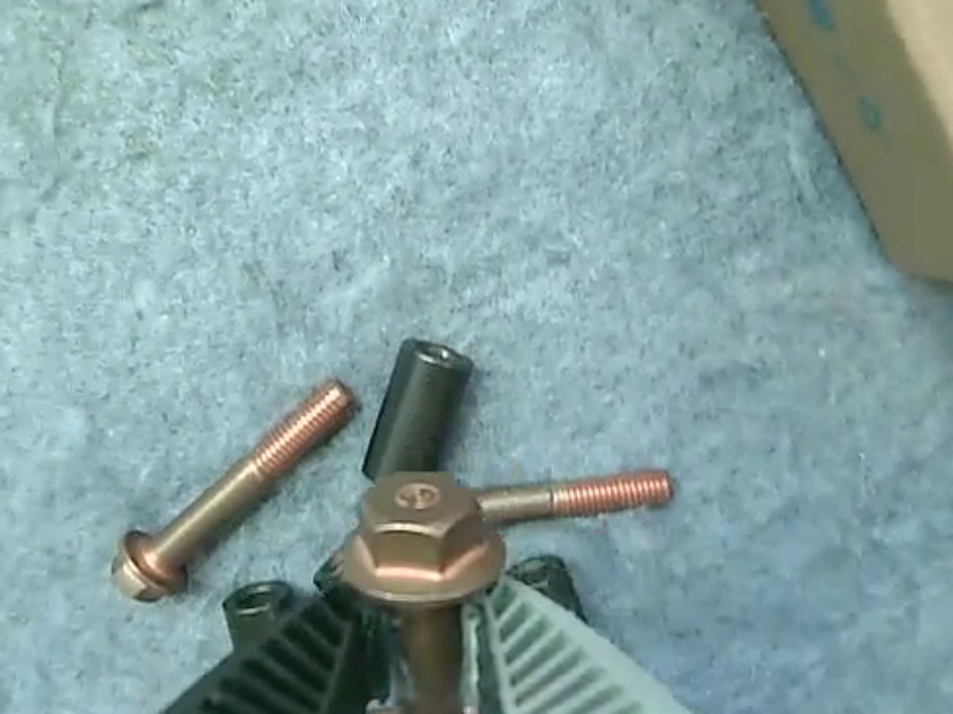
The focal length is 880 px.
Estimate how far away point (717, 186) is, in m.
0.199
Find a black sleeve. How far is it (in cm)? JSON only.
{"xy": [415, 405], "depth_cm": 20.3}
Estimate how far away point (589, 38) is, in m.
0.193
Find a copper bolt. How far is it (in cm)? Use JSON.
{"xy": [429, 542], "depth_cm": 10.4}
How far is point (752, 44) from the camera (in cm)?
19.1
